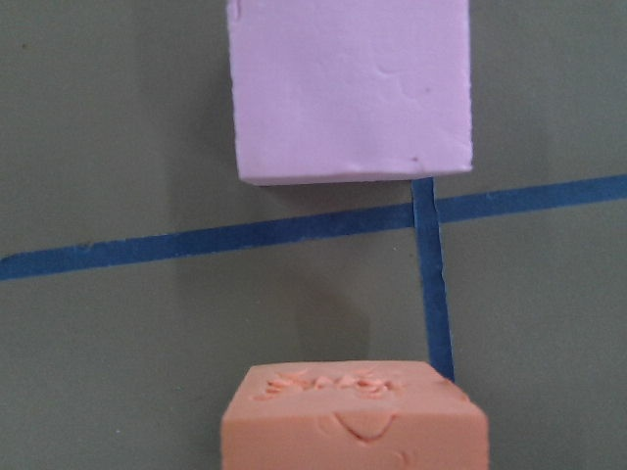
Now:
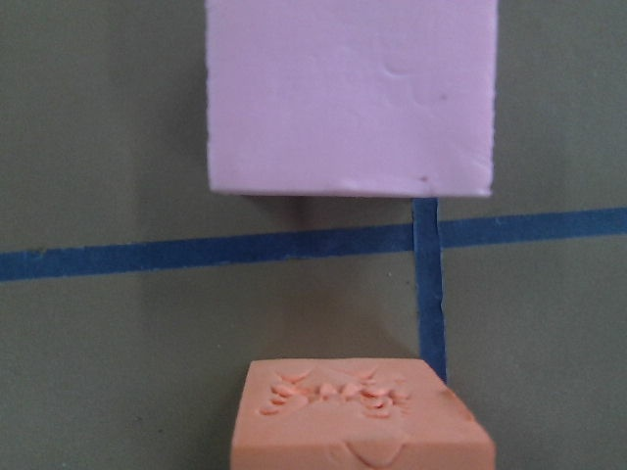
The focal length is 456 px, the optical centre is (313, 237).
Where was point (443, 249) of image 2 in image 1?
[441, 224]
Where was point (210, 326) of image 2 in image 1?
[238, 303]
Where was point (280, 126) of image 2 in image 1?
[294, 123]
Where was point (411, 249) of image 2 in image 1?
[412, 225]
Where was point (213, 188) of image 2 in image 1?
[241, 177]
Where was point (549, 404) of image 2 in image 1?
[544, 359]
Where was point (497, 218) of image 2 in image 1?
[488, 194]
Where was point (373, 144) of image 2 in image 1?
[371, 133]
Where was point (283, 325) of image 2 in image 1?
[303, 299]
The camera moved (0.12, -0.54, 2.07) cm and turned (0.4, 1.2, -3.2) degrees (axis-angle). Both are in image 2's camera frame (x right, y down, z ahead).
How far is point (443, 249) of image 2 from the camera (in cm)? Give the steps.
Same point in image 1: (441, 224)
Lens distortion: small
Corrected for the turn = (441, 224) rotated by (-0.4, -1.2, 3.2) degrees = (431, 234)
Disparity in y = 234 - 249 = -15 px
Pixels from centre = 234 - 237 = -3 px
Depth = (focal length * move down - pixels from centre * move ahead) / disparity = (456 * (-0.54) - (-3) * 2.07) / (-15) = (-246.24 - (-6.21)) / (-15) = -240.03 / (-15) = 16.0 cm
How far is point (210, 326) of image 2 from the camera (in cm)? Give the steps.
Same point in image 1: (238, 303)
Lens distortion: small
Corrected for the turn = (238, 303) rotated by (-0.4, -1.2, 3.2) degrees = (224, 302)
Disparity in y = 302 - 326 = -24 px
Pixels from centre = 302 - 237 = 65 px
Depth = (focal length * move down - pixels from centre * move ahead) / disparity = (456 * (-0.54) - 65 * 2.07) / (-24) = (-246.24 - 134.55) / (-24) = -380.79 / (-24) = 15.9 cm
